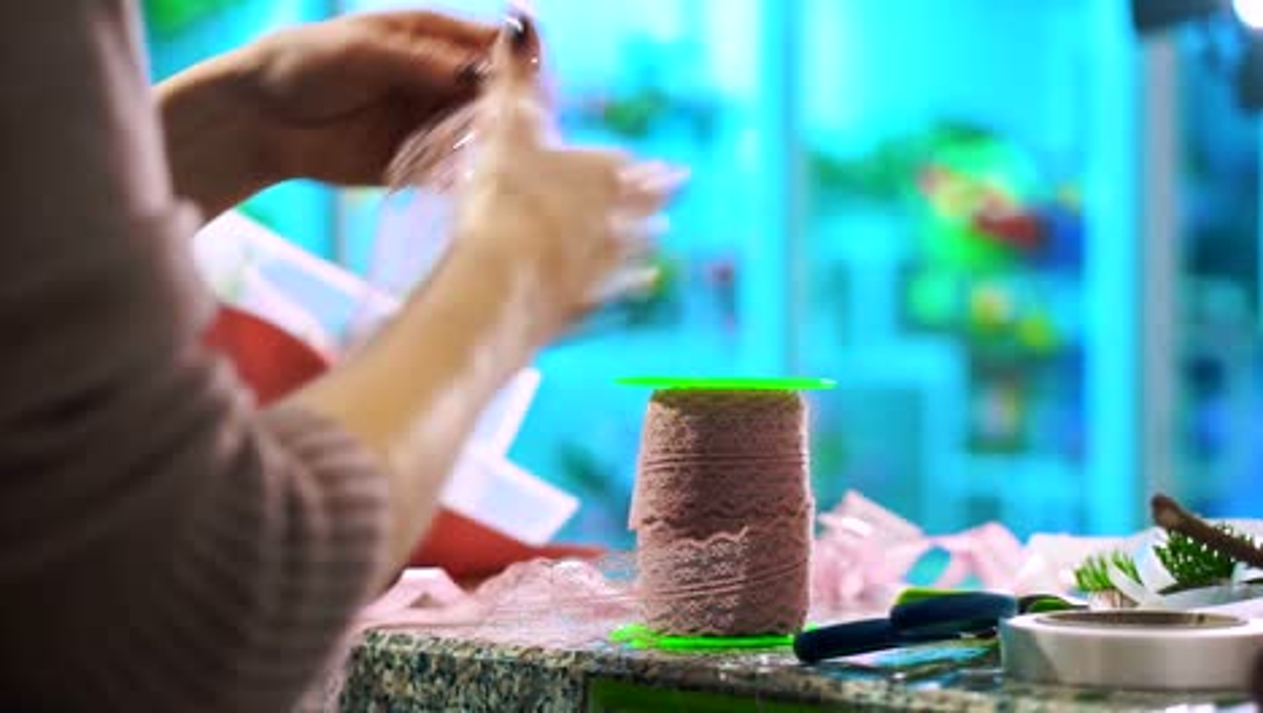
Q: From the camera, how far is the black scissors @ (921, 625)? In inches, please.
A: The camera sees the black scissors @ (921, 625) at a depth of 48.7 inches.
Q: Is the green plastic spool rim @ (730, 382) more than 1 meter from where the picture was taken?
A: yes
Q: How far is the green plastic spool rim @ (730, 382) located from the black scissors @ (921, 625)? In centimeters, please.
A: The distance separating the green plastic spool rim @ (730, 382) and the black scissors @ (921, 625) is roughly 16.7 centimeters.
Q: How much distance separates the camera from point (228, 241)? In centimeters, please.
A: The z-distance from the camera to point (228, 241) is 173.6 centimeters.
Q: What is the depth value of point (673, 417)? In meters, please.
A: From the viewpoint of this photo, point (673, 417) is 1.334 meters away.
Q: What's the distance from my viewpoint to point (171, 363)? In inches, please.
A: Point (171, 363) appears at a camera distance of 37.3 inches.
